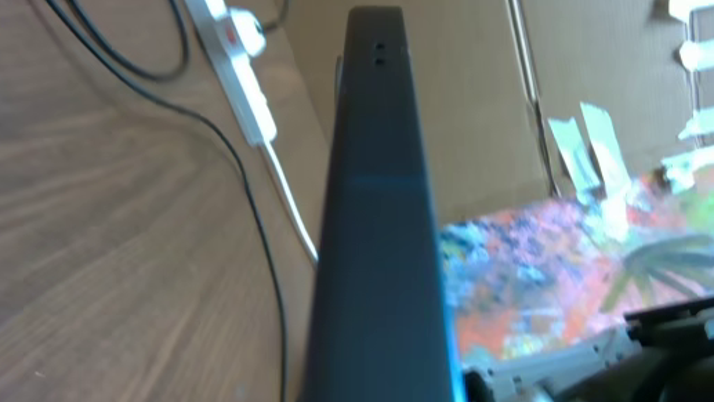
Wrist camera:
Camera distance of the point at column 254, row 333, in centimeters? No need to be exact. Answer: 45
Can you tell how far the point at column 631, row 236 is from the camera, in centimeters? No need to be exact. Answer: 101
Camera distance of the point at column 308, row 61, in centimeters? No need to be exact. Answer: 93
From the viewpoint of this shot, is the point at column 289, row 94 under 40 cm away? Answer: no
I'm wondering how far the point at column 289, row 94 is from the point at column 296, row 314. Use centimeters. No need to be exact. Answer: 42
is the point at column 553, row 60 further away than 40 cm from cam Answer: yes
